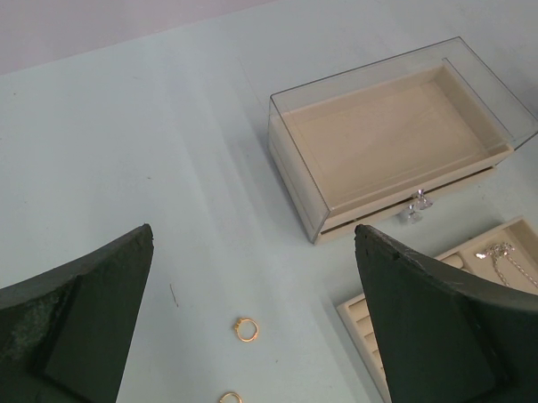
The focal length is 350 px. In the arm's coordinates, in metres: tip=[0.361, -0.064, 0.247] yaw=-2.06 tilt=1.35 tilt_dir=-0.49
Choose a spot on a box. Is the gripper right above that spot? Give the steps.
Box: pixel (424, 118)
Going straight down, the gripper lands at: (258, 312)
Offset right in the image ≈ 0.200 m
Offset up in the image ≈ 0.212 m
Image right, in the arm's axes = (cos(yaw), sin(yaw)) = (cos(-2.06), sin(-2.06)) = (-0.470, -0.883)
Image up, in the arm's axes = (-sin(yaw), cos(yaw)) = (0.883, -0.470)
Move = offset right × image right + offset up × image up = 0.200 × (-0.470, -0.883) + 0.212 × (0.883, -0.470) = (0.093, -0.276) m
New position = tip + move = (0.361, -0.064) + (0.093, -0.276) = (0.454, -0.340) m
Length of the move = √(0.093² + (-0.276)²) = 0.291 m
Lined up (within 0.02 m)? 0.291 ≥ 0.02, so no
